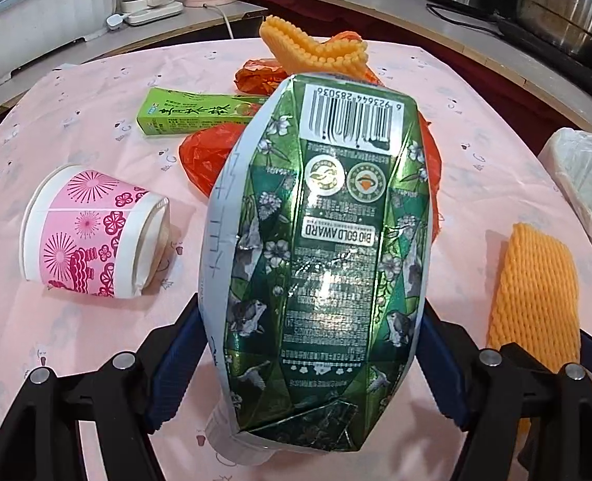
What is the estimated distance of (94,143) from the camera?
251 mm

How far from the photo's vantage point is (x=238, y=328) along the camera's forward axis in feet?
0.289

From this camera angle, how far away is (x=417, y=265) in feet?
0.316

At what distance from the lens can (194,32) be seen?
21.68 inches

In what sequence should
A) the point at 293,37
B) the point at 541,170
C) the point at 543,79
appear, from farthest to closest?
the point at 543,79, the point at 541,170, the point at 293,37

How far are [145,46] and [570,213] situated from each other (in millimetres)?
722

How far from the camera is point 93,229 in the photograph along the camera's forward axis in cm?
14.7

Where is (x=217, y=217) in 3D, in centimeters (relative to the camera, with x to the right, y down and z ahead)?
(-2.3, -0.6, 9.3)

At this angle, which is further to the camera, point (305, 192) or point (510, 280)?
point (510, 280)

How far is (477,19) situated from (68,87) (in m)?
0.887

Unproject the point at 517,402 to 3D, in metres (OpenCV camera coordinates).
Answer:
(0.050, 0.039, 0.054)

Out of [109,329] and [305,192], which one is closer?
[305,192]

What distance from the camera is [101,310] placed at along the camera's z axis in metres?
0.160

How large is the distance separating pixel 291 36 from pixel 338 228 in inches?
3.89

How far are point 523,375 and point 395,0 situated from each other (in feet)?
2.565

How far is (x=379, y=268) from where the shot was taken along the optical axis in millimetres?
94

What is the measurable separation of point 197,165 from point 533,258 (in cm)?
22.7

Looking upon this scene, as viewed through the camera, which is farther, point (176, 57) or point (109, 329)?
point (176, 57)

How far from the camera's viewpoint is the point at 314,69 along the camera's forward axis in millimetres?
128

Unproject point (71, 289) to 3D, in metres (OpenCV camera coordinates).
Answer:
(-0.126, 0.031, 0.147)

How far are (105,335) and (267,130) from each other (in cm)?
14.5

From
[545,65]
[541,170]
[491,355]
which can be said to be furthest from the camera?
[545,65]

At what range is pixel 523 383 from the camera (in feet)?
0.207
